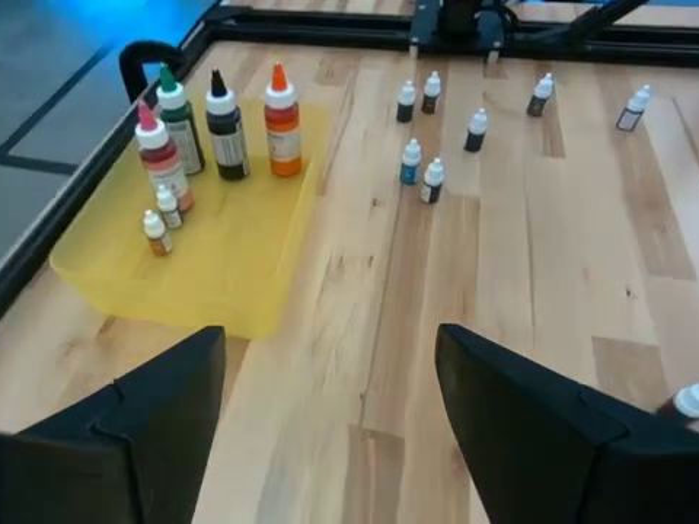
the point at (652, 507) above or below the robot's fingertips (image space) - below
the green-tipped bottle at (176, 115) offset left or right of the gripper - 12.6 cm to the left
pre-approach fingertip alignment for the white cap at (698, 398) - 24.5 cm to the right, then 12.2 cm down
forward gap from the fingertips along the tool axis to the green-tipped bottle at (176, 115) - 39.6 cm
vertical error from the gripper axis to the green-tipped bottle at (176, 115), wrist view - 3.7 cm up
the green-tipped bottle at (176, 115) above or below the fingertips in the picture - above
